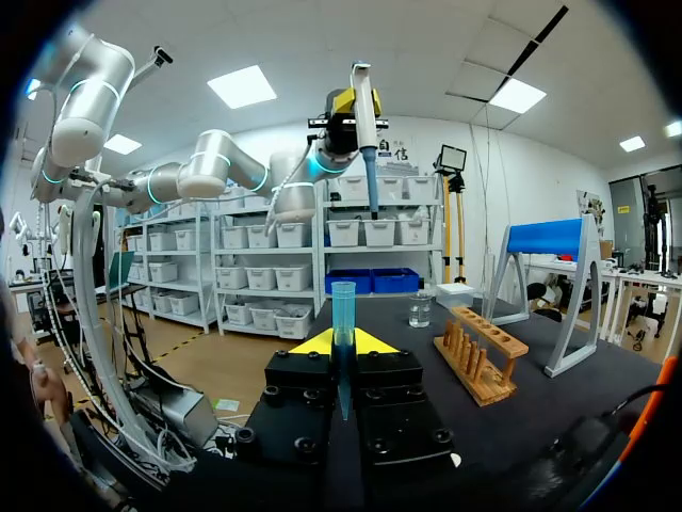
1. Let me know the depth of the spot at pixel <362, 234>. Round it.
2.1 m
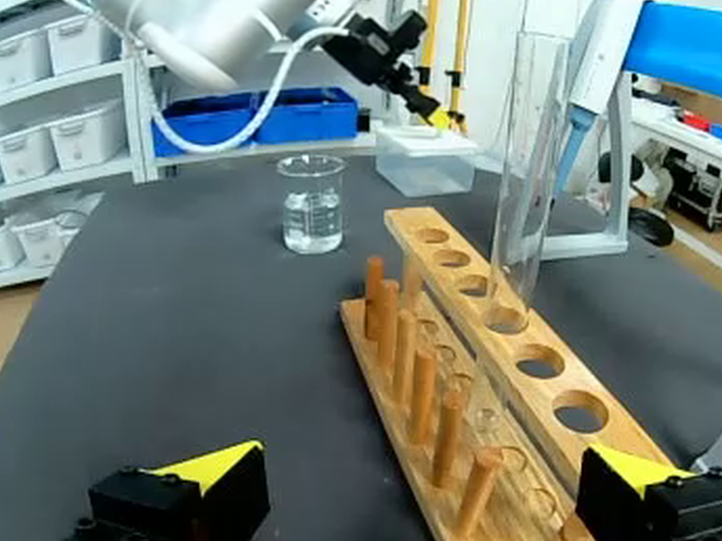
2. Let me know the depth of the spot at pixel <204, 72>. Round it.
0.3 m
